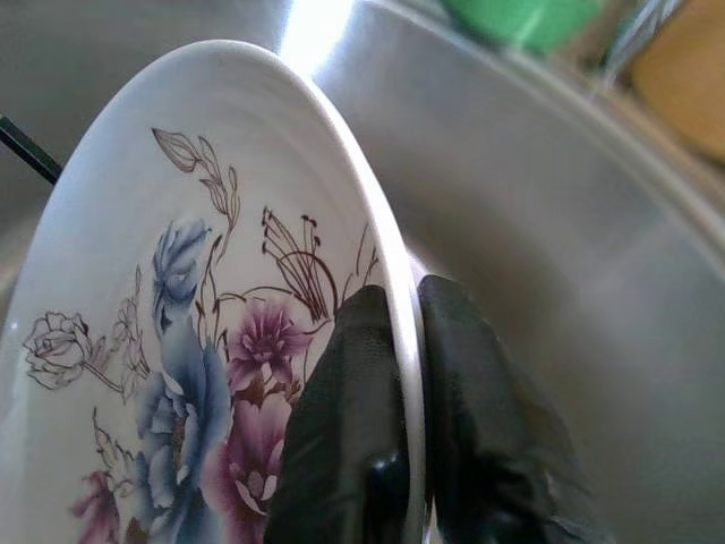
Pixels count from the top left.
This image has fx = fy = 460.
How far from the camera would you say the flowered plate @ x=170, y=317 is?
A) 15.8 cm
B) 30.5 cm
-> A
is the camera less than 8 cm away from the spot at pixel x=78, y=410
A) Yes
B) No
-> B
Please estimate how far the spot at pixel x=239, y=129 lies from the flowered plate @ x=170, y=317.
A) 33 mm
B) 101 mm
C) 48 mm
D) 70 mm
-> D
